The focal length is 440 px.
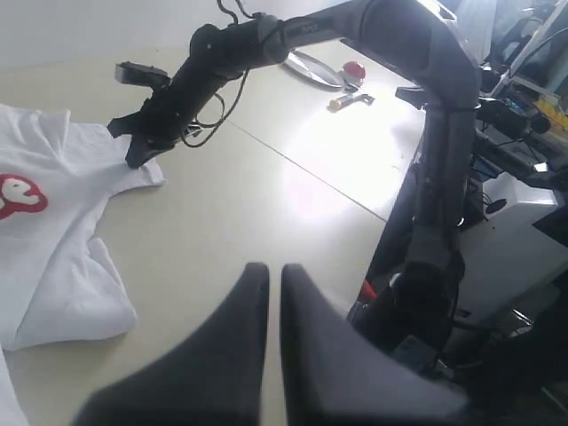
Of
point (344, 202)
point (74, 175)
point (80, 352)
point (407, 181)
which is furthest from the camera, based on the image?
point (407, 181)

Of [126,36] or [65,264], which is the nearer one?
[65,264]

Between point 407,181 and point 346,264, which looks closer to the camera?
point 346,264

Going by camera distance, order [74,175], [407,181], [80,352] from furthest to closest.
[407,181]
[74,175]
[80,352]

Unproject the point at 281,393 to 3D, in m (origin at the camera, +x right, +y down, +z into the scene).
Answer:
(-0.001, 0.221, 0.485)

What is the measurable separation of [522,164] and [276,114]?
1.965ft

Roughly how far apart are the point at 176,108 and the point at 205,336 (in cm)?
50.9

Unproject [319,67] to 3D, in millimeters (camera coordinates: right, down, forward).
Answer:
(131, -437, 1528)

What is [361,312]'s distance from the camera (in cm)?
57.7

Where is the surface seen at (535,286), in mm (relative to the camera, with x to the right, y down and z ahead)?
(752, 276, 1311)

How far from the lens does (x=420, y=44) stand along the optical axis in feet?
1.446

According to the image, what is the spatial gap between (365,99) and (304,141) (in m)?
0.541

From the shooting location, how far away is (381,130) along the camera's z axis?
1286 millimetres

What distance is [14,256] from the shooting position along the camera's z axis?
0.464 metres

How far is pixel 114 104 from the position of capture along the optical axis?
79.6 cm

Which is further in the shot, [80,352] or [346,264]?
[346,264]

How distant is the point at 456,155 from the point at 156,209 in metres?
0.401

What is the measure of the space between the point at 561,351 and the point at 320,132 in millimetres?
864

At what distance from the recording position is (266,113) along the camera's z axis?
3.434 feet

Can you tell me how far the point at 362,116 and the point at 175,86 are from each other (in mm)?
856

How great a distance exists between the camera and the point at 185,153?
767mm

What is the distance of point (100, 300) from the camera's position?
1.547 ft

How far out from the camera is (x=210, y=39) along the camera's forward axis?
20.01 inches
